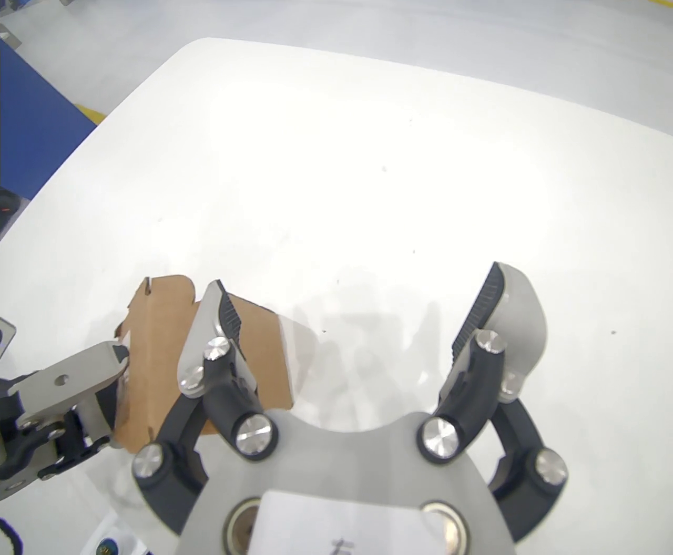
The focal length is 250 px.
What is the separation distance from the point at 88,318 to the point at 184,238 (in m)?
0.14

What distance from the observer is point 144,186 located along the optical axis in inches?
13.06

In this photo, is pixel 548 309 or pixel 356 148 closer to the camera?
pixel 548 309

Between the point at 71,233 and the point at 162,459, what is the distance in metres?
0.43

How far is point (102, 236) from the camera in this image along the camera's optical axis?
308 millimetres

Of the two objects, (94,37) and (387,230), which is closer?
(387,230)

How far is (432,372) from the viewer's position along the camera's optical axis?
19.8cm

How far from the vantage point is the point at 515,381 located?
78 mm

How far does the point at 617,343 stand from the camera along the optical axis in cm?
18.6

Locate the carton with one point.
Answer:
[151, 342]

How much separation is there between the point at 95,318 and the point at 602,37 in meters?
2.37

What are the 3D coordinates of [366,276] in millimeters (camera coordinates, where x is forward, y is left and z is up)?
(237, -23, -11)

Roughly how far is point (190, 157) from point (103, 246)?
0.523 feet

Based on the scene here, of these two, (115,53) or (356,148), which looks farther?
(115,53)

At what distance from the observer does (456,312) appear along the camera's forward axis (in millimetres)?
213

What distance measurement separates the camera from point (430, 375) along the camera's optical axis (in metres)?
0.20

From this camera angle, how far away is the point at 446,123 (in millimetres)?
293

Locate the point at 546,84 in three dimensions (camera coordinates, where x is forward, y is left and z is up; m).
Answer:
(1.165, -0.974, 0.866)
